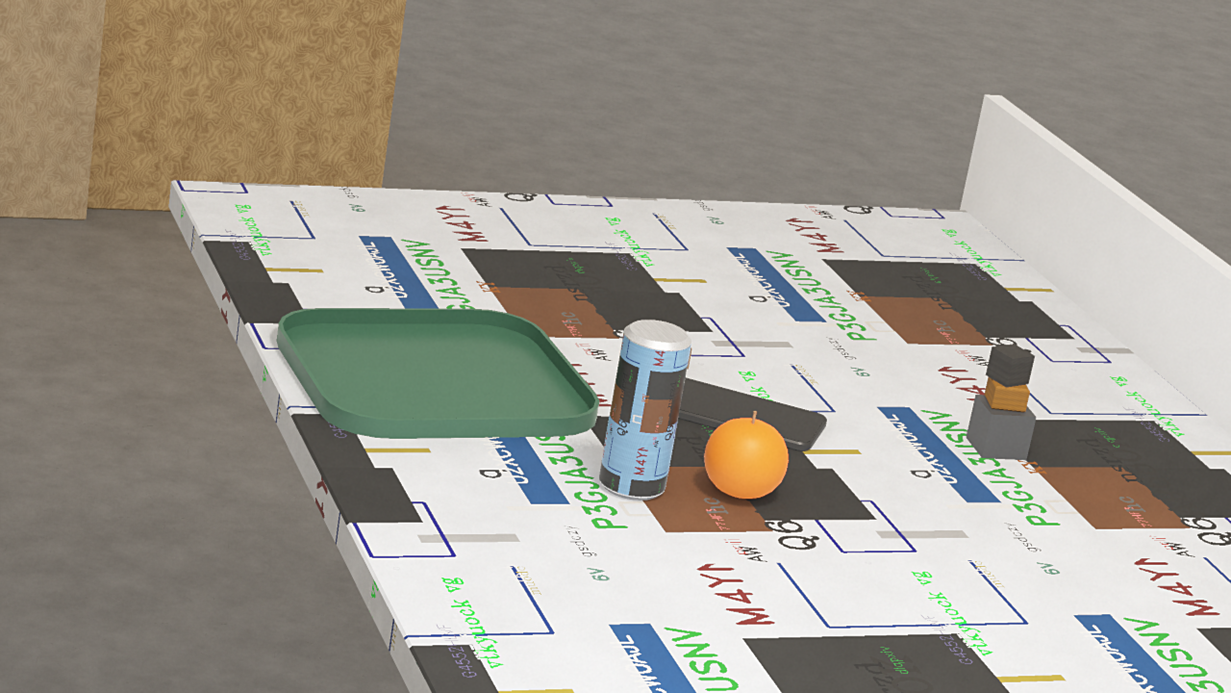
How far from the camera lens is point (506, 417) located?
2.273 meters

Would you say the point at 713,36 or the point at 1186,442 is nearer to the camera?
the point at 1186,442

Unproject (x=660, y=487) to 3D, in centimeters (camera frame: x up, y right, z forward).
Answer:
(-11.0, 3.5, 217.4)

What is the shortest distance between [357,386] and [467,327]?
183 mm

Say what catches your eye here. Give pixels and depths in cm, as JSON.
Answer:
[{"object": "block", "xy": [1007, 397], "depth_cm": 234.9}]

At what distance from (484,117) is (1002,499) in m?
3.206

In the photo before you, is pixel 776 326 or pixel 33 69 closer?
pixel 776 326

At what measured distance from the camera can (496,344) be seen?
7.923 feet

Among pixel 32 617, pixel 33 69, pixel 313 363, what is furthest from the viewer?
pixel 33 69

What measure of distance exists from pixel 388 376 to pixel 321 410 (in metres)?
0.101

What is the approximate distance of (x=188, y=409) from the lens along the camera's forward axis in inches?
154.60

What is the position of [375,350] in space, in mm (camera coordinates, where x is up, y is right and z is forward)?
(-4, -204, 2359)

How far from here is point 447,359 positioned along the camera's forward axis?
93.14 inches

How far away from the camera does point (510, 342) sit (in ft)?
7.952

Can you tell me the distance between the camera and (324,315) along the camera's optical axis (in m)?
2.393

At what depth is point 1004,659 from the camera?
2.017 meters

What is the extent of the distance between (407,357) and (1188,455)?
2.257 feet

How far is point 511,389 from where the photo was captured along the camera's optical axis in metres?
2.328
